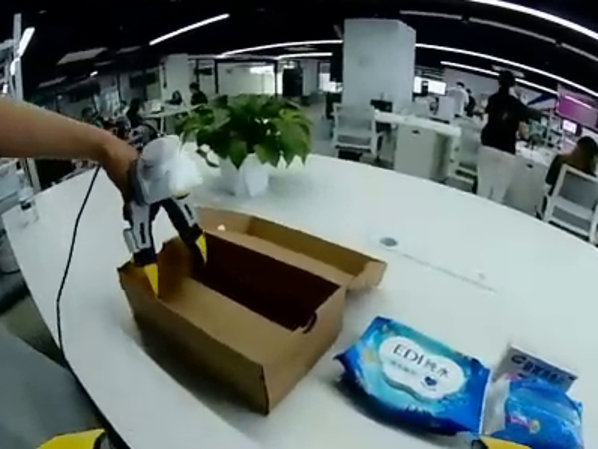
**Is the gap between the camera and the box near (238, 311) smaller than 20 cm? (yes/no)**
No

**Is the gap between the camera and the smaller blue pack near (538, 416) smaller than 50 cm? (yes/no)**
Yes

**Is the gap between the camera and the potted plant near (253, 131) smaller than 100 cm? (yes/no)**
Yes

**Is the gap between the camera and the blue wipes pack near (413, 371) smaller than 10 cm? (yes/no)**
No

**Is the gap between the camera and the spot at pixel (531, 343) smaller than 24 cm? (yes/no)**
No

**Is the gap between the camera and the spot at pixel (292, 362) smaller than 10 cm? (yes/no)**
No

